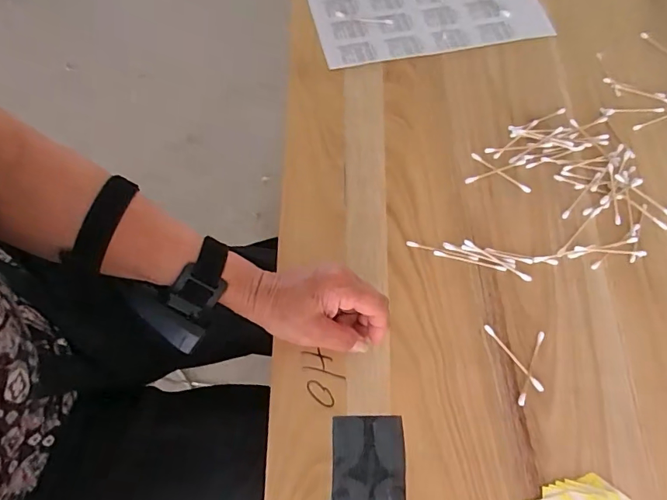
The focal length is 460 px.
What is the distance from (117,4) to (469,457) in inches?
58.95

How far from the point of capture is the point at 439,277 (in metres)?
0.44

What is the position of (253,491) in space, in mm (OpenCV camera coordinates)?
(-70, 212, 399)

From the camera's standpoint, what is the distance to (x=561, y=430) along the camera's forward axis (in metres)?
0.39

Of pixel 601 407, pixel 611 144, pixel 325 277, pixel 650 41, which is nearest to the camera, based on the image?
pixel 325 277

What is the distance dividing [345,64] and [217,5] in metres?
0.98

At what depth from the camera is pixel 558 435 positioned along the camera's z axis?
1.275 ft

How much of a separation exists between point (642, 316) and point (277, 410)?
35.0 cm

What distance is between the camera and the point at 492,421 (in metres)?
0.39

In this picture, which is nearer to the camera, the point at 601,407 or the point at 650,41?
the point at 601,407

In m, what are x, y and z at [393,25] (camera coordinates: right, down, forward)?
(0.073, -0.274, 0.555)

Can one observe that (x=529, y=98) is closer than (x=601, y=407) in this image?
No

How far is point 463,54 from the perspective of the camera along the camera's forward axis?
0.54m

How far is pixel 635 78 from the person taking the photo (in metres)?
0.53

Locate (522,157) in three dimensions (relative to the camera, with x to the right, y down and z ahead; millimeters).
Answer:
(202, -99, 489)

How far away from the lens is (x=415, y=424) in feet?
1.27

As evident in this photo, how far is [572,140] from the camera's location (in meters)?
0.49

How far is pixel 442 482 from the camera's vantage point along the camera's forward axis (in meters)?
0.37

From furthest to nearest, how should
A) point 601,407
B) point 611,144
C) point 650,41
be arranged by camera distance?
point 650,41 > point 611,144 > point 601,407

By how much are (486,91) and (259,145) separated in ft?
2.13

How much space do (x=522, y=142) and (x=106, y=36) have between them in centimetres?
132.5

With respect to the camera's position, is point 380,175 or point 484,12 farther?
point 484,12

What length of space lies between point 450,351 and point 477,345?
0.083 ft
